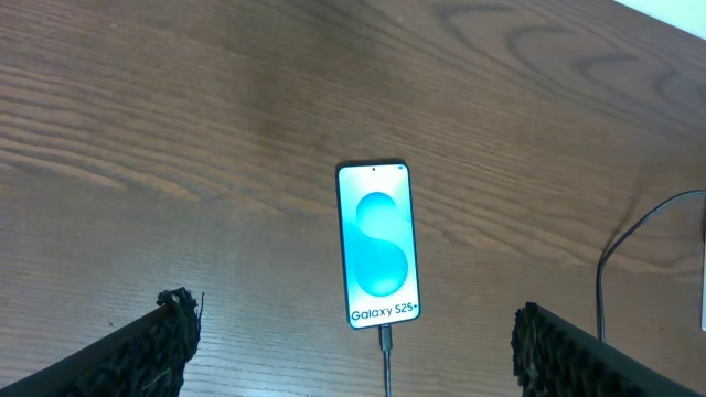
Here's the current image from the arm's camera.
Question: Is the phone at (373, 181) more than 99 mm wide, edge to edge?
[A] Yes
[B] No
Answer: [B] No

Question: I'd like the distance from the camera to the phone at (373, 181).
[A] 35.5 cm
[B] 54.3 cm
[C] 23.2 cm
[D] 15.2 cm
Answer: [A] 35.5 cm

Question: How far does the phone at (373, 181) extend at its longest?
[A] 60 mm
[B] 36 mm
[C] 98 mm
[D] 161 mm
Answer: [D] 161 mm

